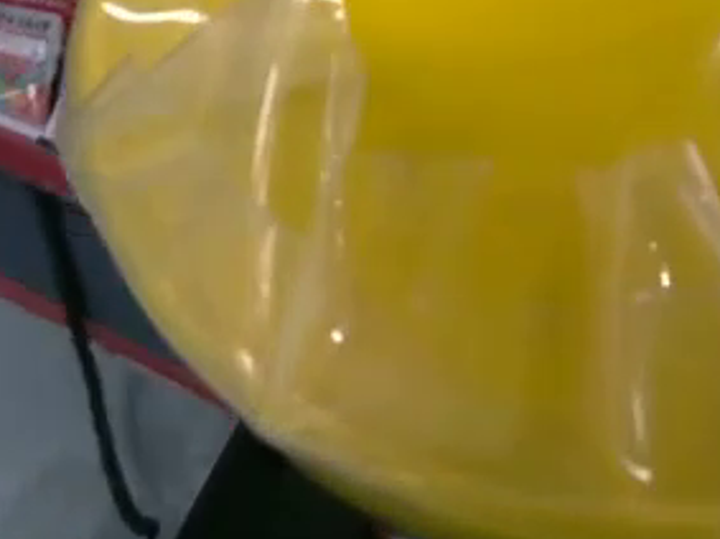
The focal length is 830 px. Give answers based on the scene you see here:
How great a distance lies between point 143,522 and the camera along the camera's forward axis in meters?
1.139

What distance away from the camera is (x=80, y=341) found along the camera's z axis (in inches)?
47.68

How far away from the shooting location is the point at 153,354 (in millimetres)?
1179

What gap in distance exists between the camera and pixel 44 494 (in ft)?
3.899
